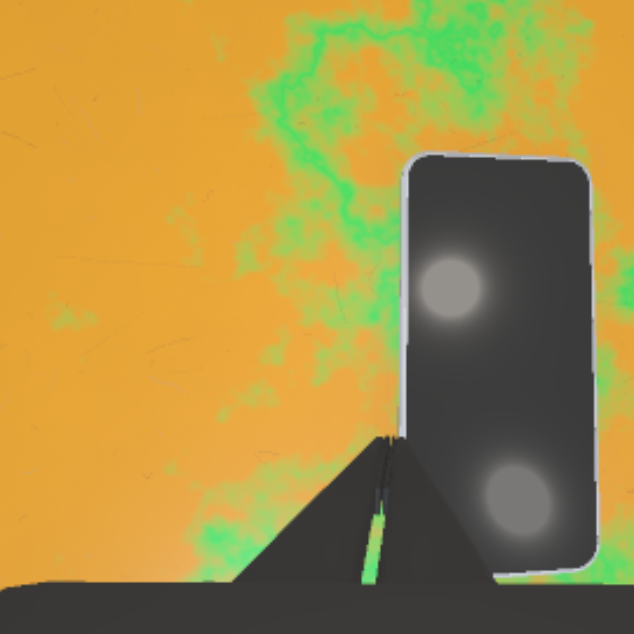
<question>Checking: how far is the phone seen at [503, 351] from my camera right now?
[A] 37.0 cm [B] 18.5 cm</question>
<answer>B</answer>
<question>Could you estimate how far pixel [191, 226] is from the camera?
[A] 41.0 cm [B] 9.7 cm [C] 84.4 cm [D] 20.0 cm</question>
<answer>D</answer>
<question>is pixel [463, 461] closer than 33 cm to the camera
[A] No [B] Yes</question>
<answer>B</answer>
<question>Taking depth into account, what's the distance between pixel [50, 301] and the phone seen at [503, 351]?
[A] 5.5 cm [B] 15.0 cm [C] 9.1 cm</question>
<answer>B</answer>
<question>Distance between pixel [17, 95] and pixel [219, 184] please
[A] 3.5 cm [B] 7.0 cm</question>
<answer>B</answer>
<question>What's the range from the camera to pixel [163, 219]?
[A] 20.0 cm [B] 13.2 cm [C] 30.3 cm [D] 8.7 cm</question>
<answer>A</answer>
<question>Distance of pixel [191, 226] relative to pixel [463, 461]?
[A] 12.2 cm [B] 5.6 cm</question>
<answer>A</answer>
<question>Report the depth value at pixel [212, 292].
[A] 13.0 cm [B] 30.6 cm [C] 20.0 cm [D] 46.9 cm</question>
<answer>C</answer>
